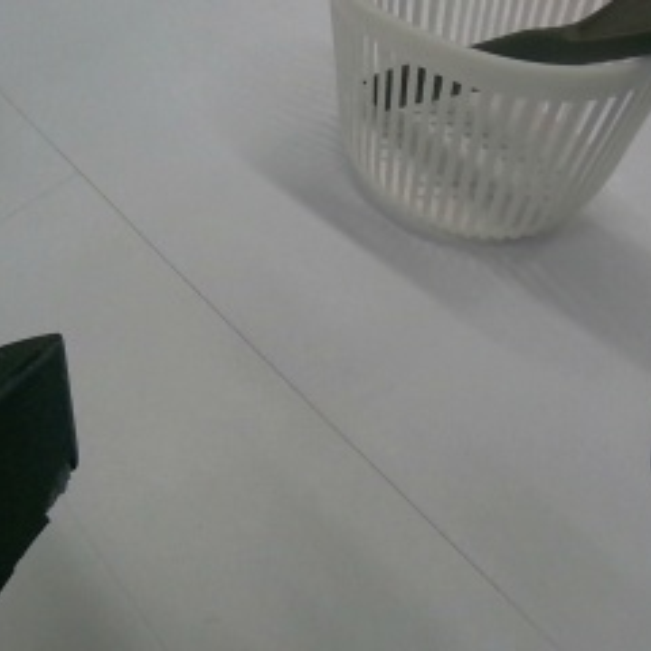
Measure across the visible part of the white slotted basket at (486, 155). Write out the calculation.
True size ≈ 11.7 cm
Edges: (340, 119), (641, 119)
Apparent size = 641 - 340 = 301 px
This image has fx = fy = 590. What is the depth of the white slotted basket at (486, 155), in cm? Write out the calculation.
Distance = focal length · true size / apparent size = 590 · 11.7 / 301 = 22.9 cm
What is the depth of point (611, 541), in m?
0.20
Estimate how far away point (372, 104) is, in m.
0.23
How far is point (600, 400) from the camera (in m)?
0.22
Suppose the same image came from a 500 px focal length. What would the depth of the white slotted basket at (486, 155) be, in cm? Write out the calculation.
Distance = focal length · true size / apparent size = 500 · 11.7 / 301 = 19.4 cm
